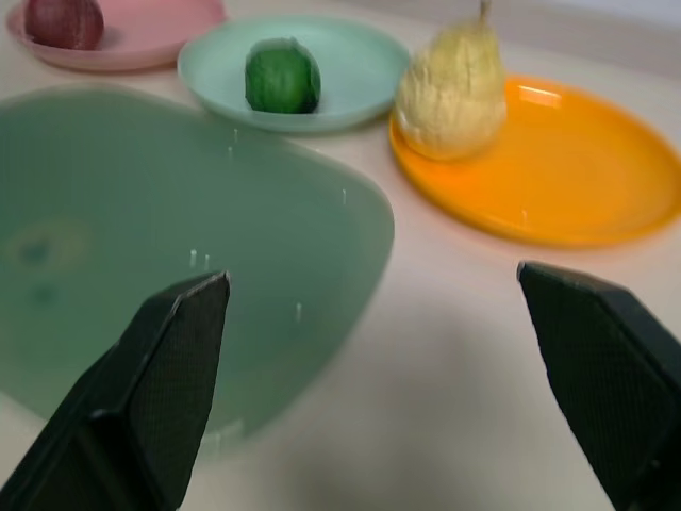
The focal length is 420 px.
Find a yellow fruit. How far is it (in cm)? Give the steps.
Pixel: (450, 101)
Edge pixels: (437, 35), (462, 157)
Size in the image = sqrt((462 - 437)^2 + (157 - 35)^2) = 125 px
True size ≈ 7.6 cm
Depth = focal length * true size / size in the image = 420 * 7.6 / 125 = 25.5 cm
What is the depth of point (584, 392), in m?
0.075
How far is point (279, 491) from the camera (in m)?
0.150
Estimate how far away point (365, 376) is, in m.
0.182
